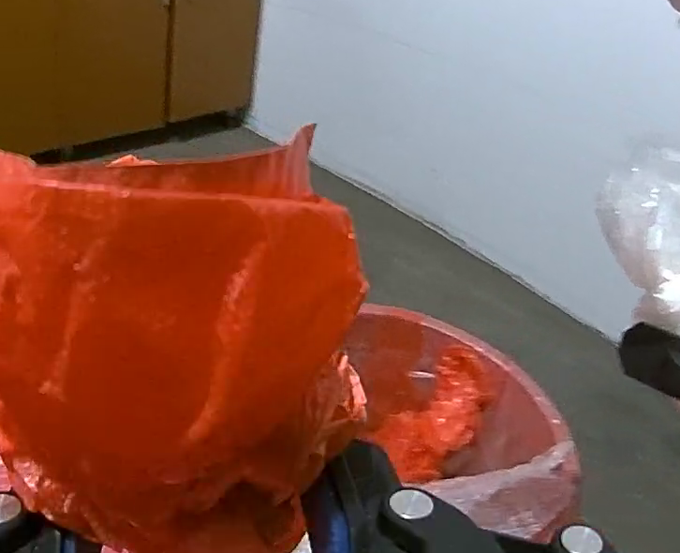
dist the red basin at (x=539, y=394) to the crumpled red plastic bag at (x=117, y=337) = 42.2 cm.
est. distance the spot at (x=591, y=389) to the spot at (x=451, y=149) = 72.6 cm.
real distance the spot at (x=608, y=17) to the spot at (x=262, y=479) = 136.4 cm.
the spot at (x=119, y=0) to the spot at (x=170, y=127) straight line = 57.3 cm.
